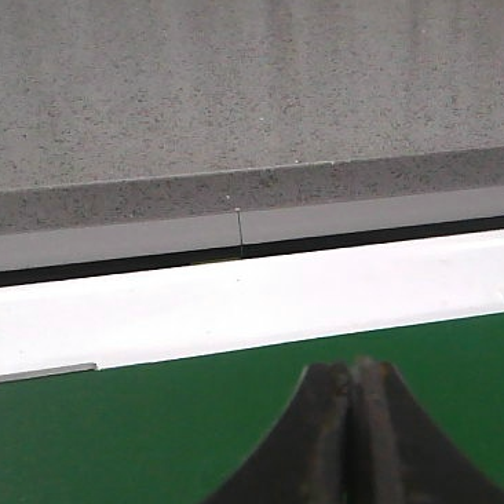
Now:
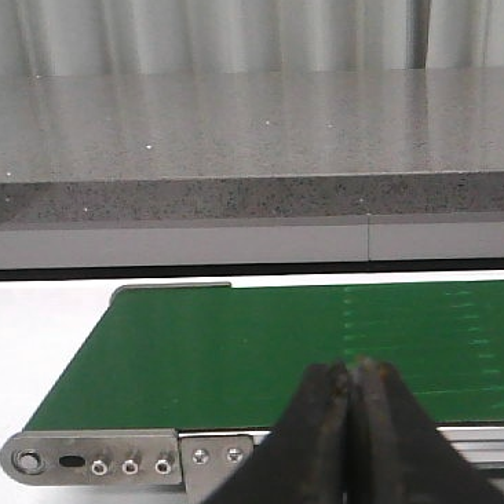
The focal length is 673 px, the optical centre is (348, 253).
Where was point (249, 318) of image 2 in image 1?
[122, 419]
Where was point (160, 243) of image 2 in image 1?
[1, 251]
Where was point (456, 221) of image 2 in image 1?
[330, 204]
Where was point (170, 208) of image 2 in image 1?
[6, 221]
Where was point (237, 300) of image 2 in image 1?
[105, 389]
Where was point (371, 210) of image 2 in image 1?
[239, 204]
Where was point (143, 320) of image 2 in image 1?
[2, 434]
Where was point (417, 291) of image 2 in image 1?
[297, 353]
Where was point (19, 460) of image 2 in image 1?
out of view
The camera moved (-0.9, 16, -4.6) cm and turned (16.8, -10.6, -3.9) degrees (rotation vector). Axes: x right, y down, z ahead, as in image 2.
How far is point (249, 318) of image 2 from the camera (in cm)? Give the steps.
Match in image 1: (122, 419)
Lens distortion: small
Corrected for the turn = (122, 419) rotated by (-16.8, 10.6, 3.9) degrees = (218, 624)
Parallax in y = 624 - 318 = 306 px
Pixels from centre = 624 - 253 = 371 px
Depth = (focal length * move down - pixels from centre * move ahead) / parallax = (673 * 16 - 371 * (-4.6)) / 306 = (10768 - (-1706.6)) / 306 = 12474.6 / 306 = 40.8 cm
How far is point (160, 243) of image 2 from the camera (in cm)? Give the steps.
Match in image 1: (1, 251)
Lens distortion: small
Corrected for the turn = (1, 251) rotated by (-16.8, 10.6, 3.9) degrees = (132, 428)
Parallax in y = 428 - 243 = 185 px
Pixels from centre = 428 - 253 = 175 px
Depth = (focal length * move down - pixels from centre * move ahead) / parallax = (673 * 16 - 175 * (-4.6)) / 185 = (10768 - (-805)) / 185 = 11573 / 185 = 62.6 cm
